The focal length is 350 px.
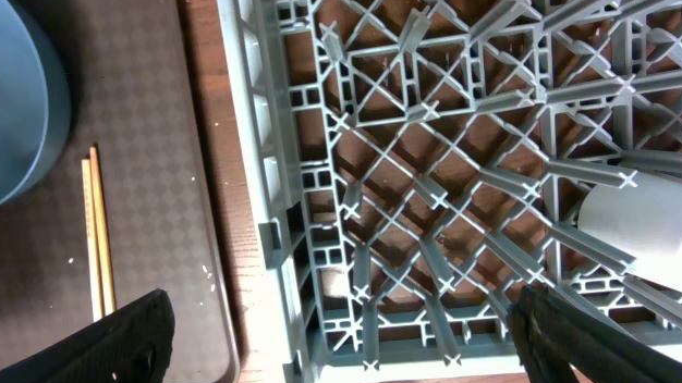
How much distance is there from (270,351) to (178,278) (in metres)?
0.113

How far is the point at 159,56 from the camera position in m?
0.296

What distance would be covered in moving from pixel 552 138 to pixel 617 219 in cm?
7.4

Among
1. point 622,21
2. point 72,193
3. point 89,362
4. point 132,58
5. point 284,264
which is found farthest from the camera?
point 72,193

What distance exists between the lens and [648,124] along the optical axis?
0.271 m

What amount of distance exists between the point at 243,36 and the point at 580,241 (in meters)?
0.265

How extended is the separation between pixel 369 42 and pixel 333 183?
4.52 inches

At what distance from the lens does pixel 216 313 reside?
334 mm

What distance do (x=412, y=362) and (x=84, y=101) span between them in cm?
36.6

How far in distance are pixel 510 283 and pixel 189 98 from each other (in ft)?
1.037

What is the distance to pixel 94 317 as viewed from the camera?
342mm

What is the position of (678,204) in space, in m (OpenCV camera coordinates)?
(0.199, 0.007, 0.209)

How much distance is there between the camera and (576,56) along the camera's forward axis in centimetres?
26.9

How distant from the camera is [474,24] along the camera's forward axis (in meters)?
0.272

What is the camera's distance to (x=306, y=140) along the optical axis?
29.8 centimetres

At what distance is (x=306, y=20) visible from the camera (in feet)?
0.899

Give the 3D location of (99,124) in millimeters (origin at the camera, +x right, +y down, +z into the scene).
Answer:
(-215, -60, 310)

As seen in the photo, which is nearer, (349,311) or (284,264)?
(284,264)

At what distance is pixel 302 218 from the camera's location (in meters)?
0.301

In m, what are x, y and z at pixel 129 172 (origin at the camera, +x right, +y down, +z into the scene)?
(-0.192, -0.017, 0.316)

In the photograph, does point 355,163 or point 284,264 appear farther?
point 355,163

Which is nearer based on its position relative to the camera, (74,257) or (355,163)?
(355,163)

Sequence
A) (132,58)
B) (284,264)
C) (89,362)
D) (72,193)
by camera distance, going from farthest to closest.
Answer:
(72,193), (132,58), (284,264), (89,362)
